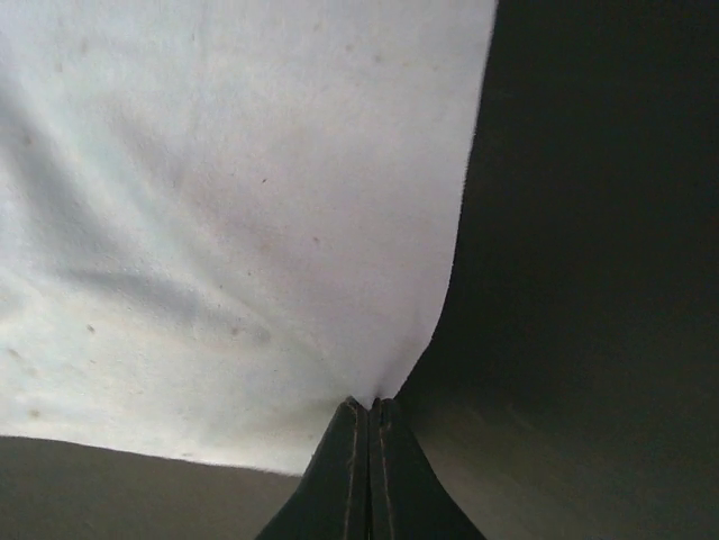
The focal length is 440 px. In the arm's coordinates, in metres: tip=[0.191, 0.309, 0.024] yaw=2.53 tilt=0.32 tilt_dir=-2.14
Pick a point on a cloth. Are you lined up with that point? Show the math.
Cloth: pixel (233, 174)
Spot straight below the gripper: (367, 424)
Error right in the picture: about -0.031 m
Error up in the picture: about 0.054 m
Picture right, in the arm's axes = (cos(yaw), sin(yaw)) = (cos(2.53), sin(2.53)) = (-0.819, 0.574)
Picture up, in the arm's axes = (-sin(yaw), cos(yaw)) = (-0.574, -0.819)
Move = error right * picture right + error up * picture up = -0.031 * (-0.819, 0.574) + 0.054 * (-0.574, -0.819) = (-0.006, -0.062) m
New position = tip + move = (0.191, 0.309) + (-0.006, -0.062) = (0.185, 0.247) m
Distance to move = sqrt((-0.006)^2 + (-0.062)^2) = 0.062 m
Lined up (within 0.02 m)? 0.062 >= 0.02, so no
